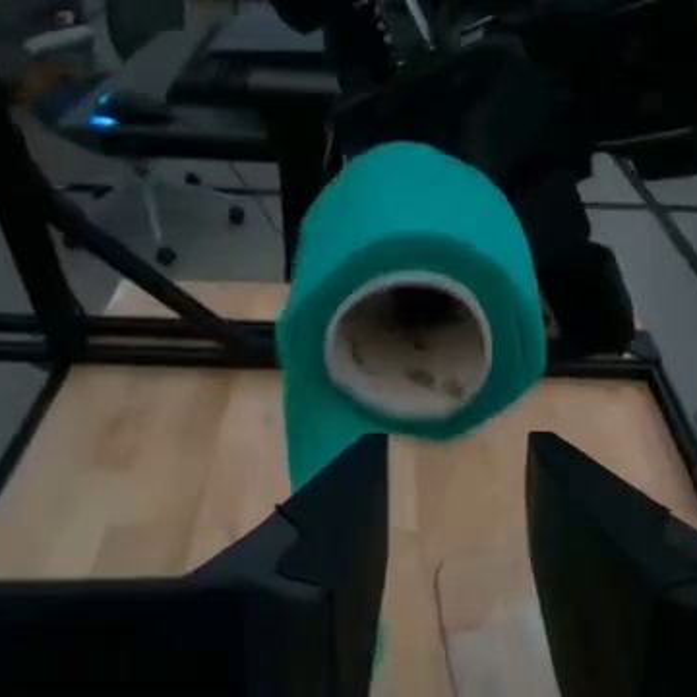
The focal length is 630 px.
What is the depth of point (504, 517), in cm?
63.3
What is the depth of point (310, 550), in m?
0.064
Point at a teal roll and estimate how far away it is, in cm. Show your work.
Pixel: (411, 225)
Endpoints: (278, 337), (529, 254)
Size in the image = √((529 − 278)² + (337 − 254)²) = 264 px
True size ≈ 5.2 cm
Distance from the camera = focal length × true size ÷ size in the image = 630 × 5.2 ÷ 264 = 12.4 cm
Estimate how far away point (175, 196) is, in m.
2.602
